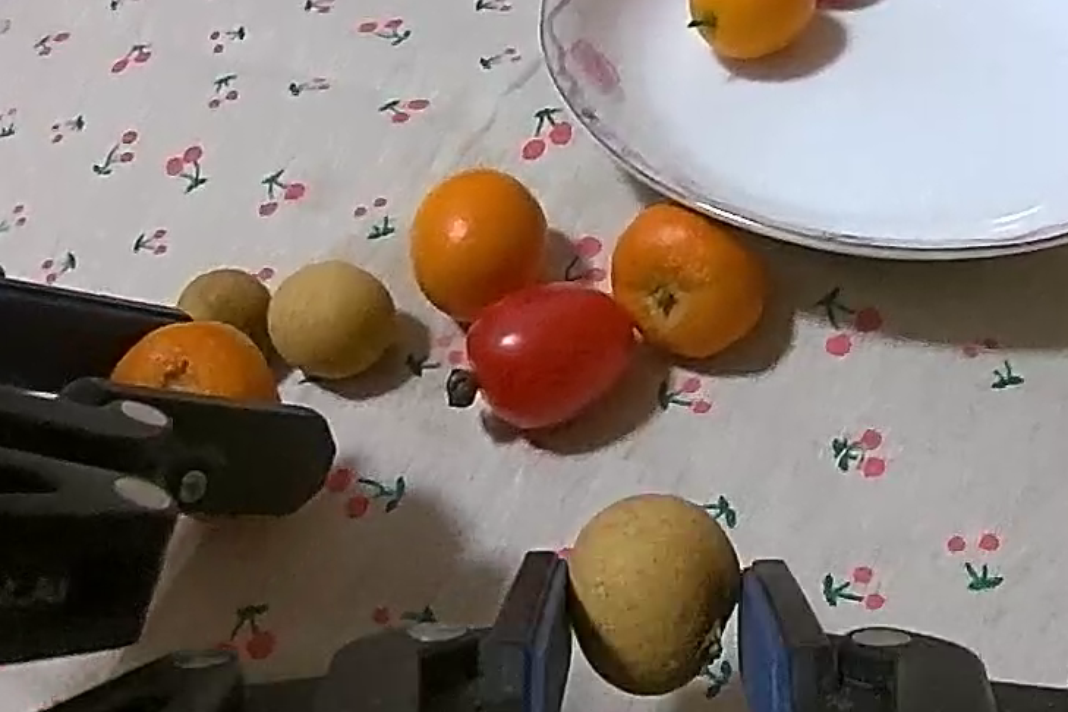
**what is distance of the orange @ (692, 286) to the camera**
23.1 cm

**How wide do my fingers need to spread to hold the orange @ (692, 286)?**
3.4 cm

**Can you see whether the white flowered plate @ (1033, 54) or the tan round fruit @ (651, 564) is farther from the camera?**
The white flowered plate

